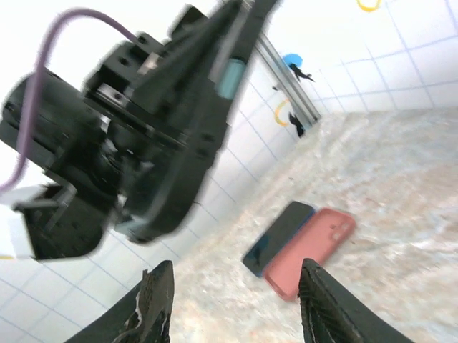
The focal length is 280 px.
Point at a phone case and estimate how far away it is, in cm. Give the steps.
Pixel: (330, 226)
Edge pixels: (274, 289), (342, 212)
Span in the image = sqrt((342 - 274)^2 + (289 - 212)^2) = 103 px
True span ≈ 15.2 cm
Depth = focal length * true span / span in the image = 280 * 15.2 / 103 = 41.3 cm
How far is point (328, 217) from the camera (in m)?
0.435
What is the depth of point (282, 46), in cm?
68.4
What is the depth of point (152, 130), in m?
0.185
